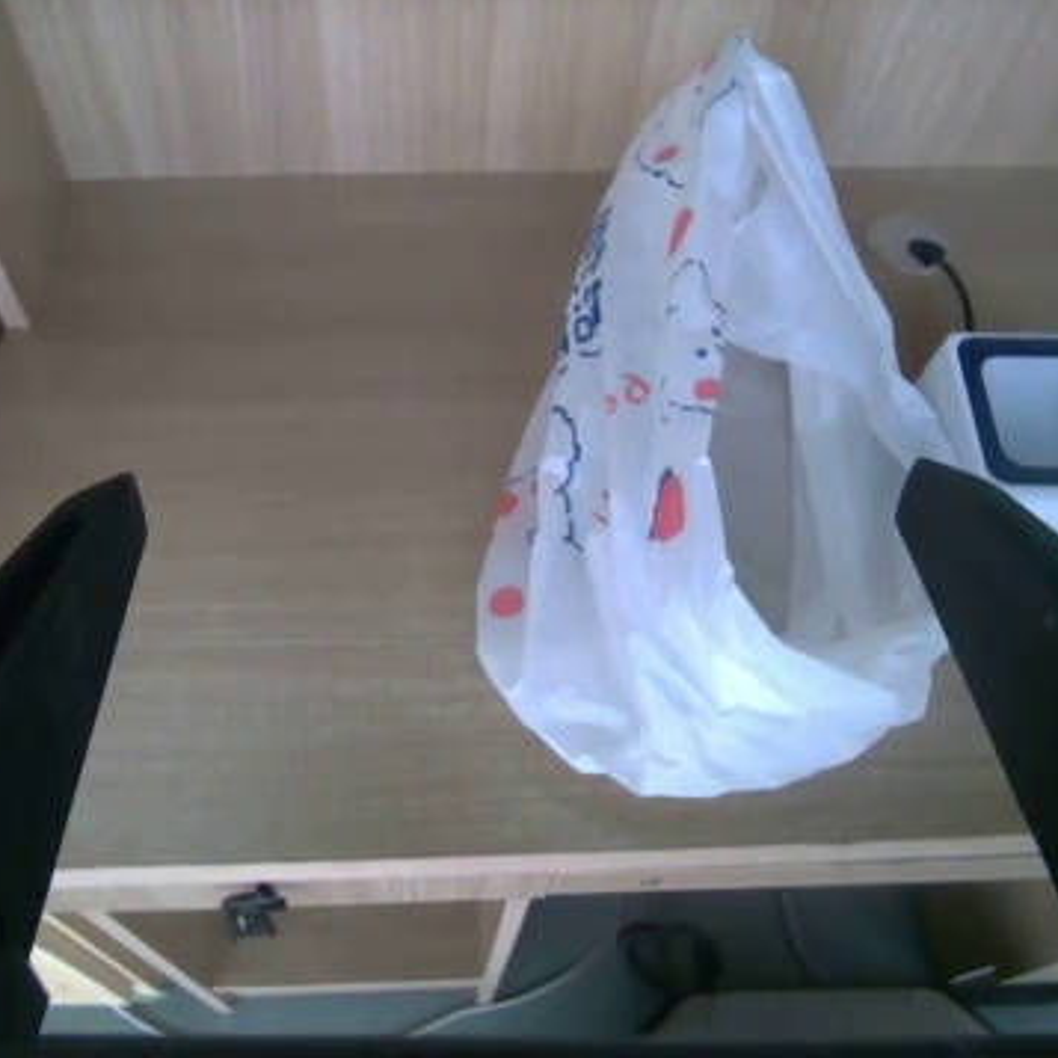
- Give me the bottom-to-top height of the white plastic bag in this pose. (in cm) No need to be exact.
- 16 cm
